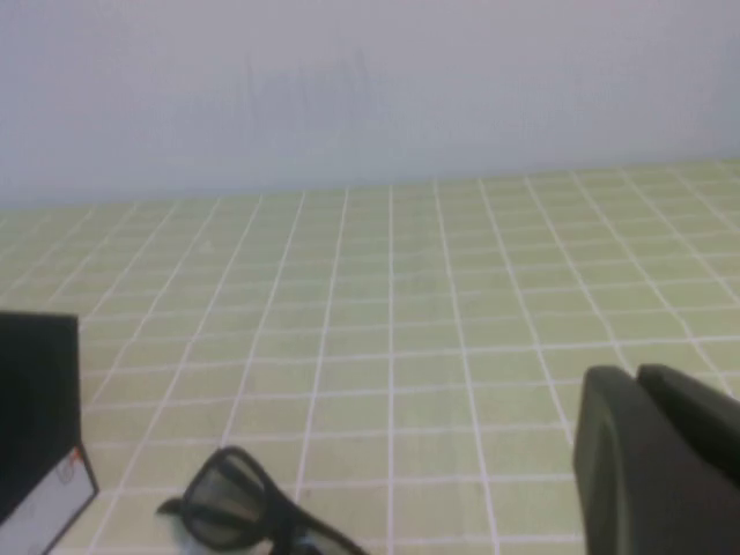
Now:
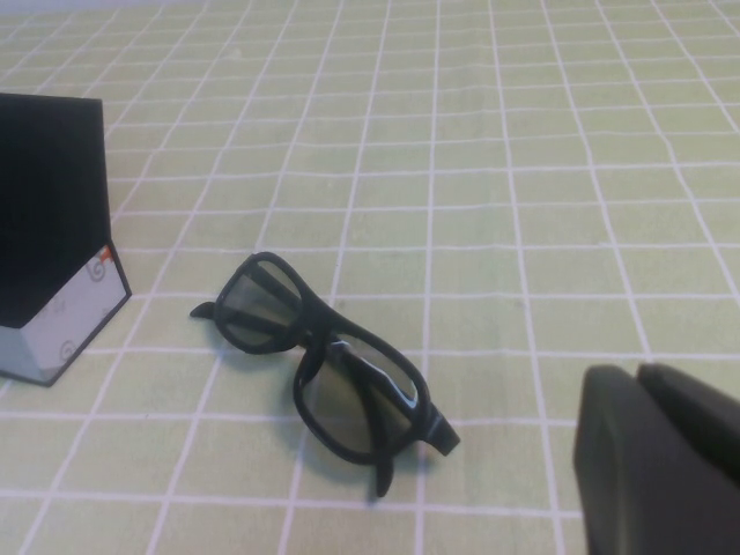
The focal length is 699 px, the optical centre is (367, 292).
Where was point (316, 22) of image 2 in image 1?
[280, 214]
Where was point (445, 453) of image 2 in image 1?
out of view
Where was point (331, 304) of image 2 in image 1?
[296, 496]
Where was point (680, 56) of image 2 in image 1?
[609, 239]
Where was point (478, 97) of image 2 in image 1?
[430, 281]
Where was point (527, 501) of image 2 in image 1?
out of view
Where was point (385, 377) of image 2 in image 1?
out of view
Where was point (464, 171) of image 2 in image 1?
[420, 353]
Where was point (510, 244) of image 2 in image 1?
[467, 426]
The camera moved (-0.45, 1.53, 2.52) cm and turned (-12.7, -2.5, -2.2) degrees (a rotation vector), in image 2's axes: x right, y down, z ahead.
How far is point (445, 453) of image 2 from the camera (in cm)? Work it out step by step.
In image 1: out of view, so can't triangulate
Depth by eye ≈ 27.9 cm
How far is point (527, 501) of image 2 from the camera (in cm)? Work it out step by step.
In image 1: out of view, so can't triangulate
Depth by eye ≈ 26.8 cm
